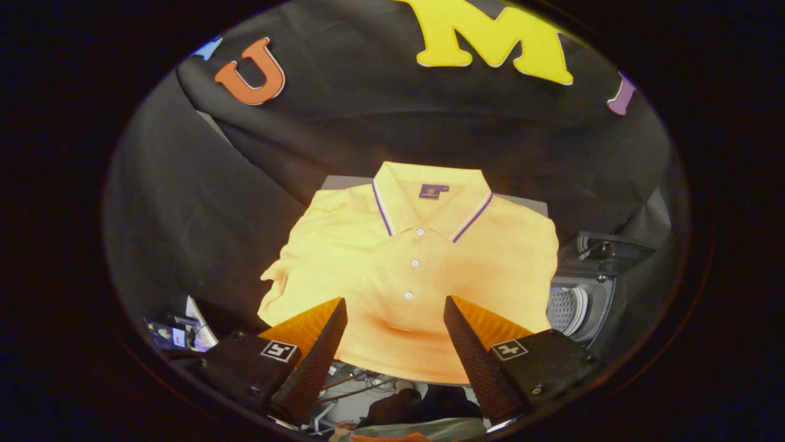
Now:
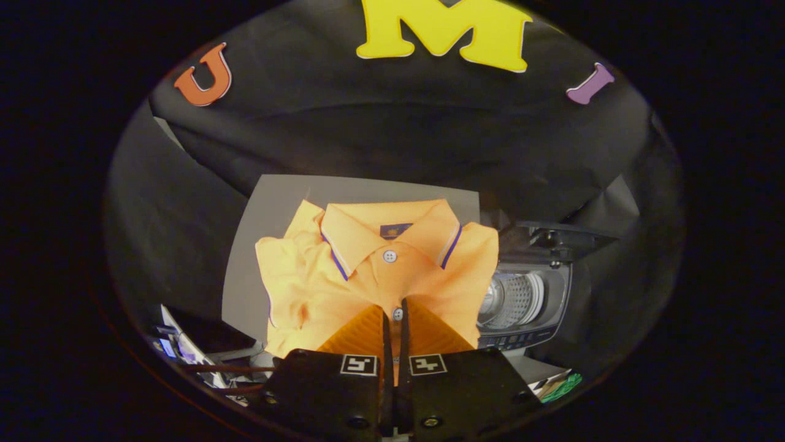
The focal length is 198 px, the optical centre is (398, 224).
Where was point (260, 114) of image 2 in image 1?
[321, 116]
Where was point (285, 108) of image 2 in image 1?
[346, 112]
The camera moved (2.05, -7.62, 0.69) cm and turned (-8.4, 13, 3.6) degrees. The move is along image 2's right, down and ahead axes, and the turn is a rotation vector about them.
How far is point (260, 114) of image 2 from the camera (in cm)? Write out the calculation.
Same point in image 1: (321, 116)
Lens distortion: too large to triangulate
Depth by eye: about 35.4 cm
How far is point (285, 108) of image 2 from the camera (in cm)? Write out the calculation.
Same point in image 1: (346, 112)
Lens distortion: too large to triangulate
Depth by eye: about 35.8 cm
